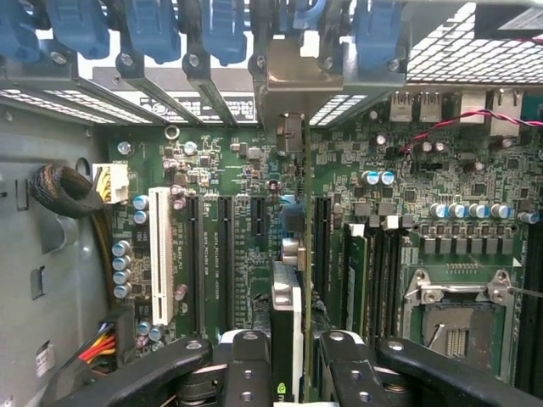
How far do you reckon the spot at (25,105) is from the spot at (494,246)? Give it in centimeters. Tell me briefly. I'd say 26.6 centimetres.
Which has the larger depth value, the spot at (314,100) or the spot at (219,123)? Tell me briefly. I'd go with the spot at (219,123).
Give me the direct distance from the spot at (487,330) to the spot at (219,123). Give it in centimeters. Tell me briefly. It's about 22.7 centimetres.
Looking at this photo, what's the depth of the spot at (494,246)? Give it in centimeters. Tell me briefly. That's 21.3 centimetres.
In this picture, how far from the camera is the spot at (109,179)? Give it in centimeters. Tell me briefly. Around 19.0 centimetres.
